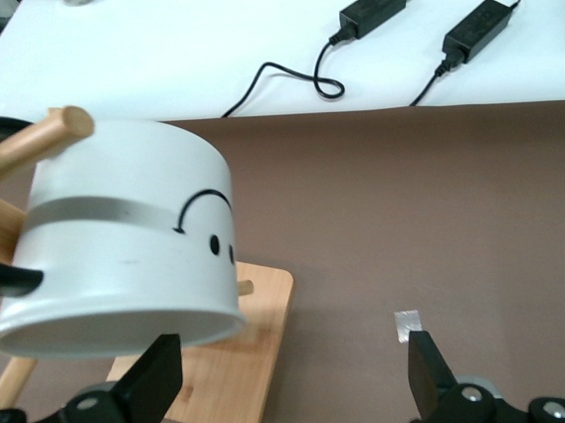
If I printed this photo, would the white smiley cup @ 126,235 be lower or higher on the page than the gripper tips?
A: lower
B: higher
B
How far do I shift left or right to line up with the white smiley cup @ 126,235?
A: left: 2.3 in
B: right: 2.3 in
A
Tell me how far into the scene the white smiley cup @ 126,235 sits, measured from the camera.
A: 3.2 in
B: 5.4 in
B
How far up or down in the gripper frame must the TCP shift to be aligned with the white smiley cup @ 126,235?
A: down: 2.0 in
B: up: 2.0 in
B
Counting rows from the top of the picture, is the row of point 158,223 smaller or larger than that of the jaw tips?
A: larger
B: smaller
B
